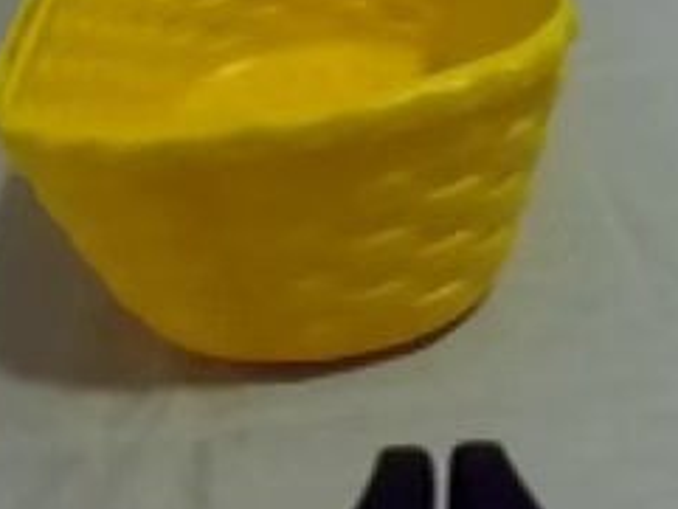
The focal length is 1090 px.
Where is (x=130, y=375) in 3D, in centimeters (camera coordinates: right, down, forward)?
(-7.7, 4.5, 39.8)

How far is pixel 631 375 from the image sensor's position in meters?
0.36

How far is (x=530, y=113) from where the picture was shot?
329mm

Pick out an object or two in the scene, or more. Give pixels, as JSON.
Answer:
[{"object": "basket", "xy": [282, 91]}]

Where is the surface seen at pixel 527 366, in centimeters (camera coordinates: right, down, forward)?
(6.5, 3.9, 37.3)

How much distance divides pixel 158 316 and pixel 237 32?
19.9 cm

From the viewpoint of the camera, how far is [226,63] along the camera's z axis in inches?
20.75

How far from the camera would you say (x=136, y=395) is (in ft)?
1.28

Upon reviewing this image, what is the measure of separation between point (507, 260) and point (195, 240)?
136 mm

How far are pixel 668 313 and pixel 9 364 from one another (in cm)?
25.0

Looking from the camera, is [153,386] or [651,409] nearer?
[651,409]

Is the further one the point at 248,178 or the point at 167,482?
the point at 167,482

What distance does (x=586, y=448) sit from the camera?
13.52 inches

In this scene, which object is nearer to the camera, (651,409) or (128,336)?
(651,409)

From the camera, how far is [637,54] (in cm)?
50.5

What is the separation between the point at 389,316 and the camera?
1.205 ft

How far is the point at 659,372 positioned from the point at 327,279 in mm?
119

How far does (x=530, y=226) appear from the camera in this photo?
427mm
